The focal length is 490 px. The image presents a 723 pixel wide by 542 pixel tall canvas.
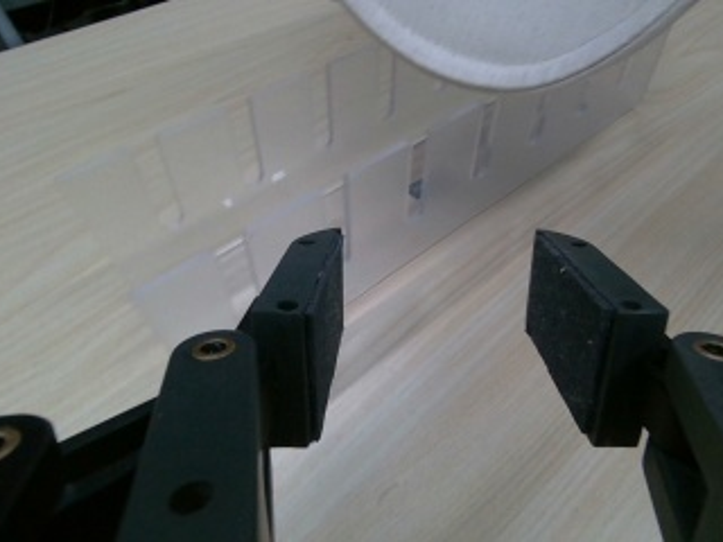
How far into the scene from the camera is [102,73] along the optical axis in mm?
345

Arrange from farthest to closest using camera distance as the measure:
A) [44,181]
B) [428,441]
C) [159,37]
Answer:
[159,37] → [44,181] → [428,441]

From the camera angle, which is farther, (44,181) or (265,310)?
(44,181)

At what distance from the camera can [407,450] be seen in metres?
0.169

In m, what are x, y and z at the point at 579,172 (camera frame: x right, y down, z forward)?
(0.119, -0.054, 0.256)

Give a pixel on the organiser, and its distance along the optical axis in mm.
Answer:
[380,193], 183 mm

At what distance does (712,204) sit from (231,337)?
10.24 inches

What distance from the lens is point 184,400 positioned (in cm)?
6.5

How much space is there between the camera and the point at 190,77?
1.102 feet

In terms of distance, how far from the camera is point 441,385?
0.601 ft

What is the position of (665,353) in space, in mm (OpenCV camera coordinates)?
(48, 13, 73)

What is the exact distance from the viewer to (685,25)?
1.175 ft

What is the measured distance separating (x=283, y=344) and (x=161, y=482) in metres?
0.031

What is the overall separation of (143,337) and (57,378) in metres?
0.033

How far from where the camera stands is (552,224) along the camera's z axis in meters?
0.233

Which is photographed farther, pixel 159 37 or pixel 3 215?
pixel 159 37

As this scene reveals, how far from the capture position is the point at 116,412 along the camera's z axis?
0.615 feet

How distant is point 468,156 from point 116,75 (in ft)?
0.863
